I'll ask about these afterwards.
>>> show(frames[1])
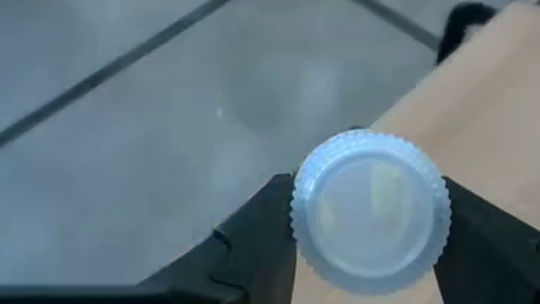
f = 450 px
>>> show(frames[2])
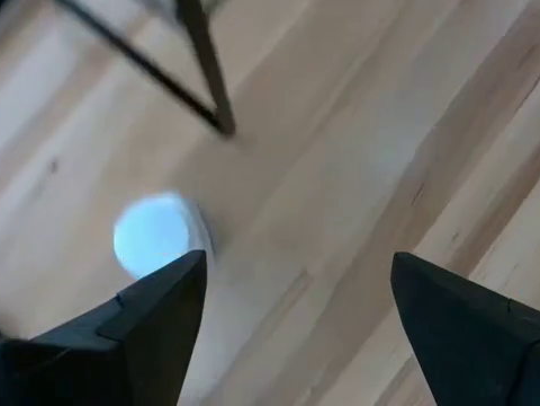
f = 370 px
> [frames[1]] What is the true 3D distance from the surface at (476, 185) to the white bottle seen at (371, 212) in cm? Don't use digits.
Twenty-seven centimetres.
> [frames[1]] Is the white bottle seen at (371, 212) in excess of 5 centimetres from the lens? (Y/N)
Y.
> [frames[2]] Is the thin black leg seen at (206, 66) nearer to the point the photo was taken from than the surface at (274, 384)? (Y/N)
Y.
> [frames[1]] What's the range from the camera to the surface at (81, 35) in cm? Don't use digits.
One hundred ninety-six centimetres.
